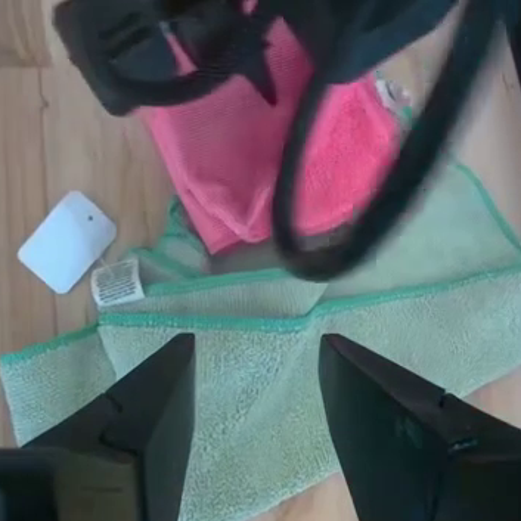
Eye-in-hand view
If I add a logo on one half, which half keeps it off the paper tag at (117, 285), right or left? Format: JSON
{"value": "right"}
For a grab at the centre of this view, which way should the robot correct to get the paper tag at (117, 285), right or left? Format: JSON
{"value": "left"}
